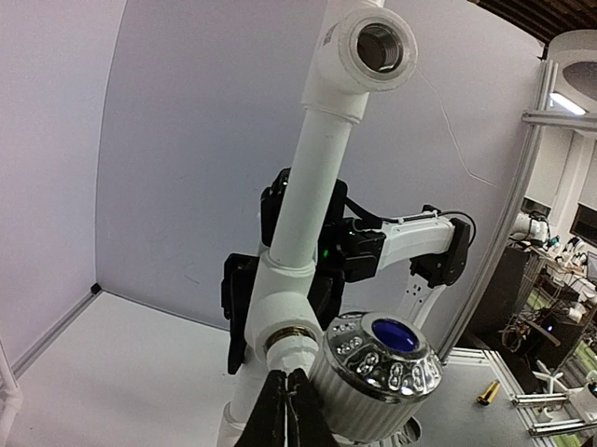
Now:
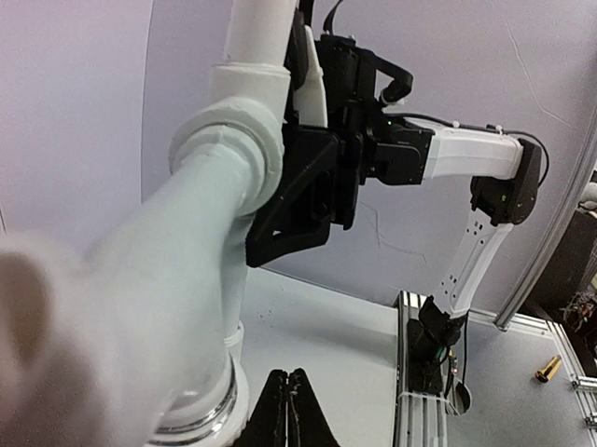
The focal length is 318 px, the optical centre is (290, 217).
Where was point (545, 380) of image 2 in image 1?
[486, 403]
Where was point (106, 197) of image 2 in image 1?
[65, 264]
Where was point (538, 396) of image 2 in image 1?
[482, 417]
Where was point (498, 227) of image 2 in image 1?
[434, 289]
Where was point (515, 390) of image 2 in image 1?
[460, 415]
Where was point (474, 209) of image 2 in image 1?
[413, 274]
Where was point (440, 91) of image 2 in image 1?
[378, 166]
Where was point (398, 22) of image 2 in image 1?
hidden
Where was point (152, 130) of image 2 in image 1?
[107, 197]
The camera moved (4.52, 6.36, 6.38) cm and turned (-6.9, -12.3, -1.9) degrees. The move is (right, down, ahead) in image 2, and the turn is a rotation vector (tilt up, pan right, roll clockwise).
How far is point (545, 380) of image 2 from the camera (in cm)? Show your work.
Match in image 1: (486, 403)
Lens distortion: too large to triangulate
Estimated depth: about 51.5 cm
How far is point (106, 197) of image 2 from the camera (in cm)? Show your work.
Match in image 1: (65, 264)
Lens distortion: too large to triangulate
Estimated depth: about 69.4 cm
